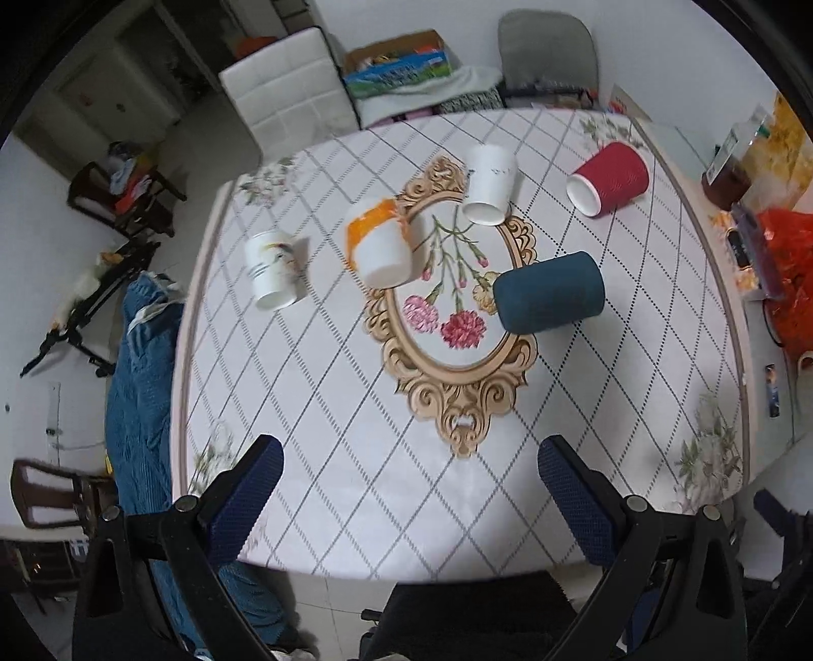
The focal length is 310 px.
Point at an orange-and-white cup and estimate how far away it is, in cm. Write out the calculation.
Location: (379, 253)
Endpoints: (346, 243), (409, 242)
Size in the image = √((409 - 346)² + (243 - 242)²) = 63 px
Real size ≈ 7.1 cm
Distance from the camera = focal length × real size / size in the image = 310 × 7.1 / 63 = 34.9 cm
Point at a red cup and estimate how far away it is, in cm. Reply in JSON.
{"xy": [614, 177], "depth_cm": 28.9}
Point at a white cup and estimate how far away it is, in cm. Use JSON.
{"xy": [489, 163], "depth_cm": 32.4}
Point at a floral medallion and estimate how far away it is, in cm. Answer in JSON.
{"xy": [450, 354], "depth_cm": 34.0}
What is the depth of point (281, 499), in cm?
33.0
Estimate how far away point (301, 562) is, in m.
0.302
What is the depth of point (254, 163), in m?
1.672
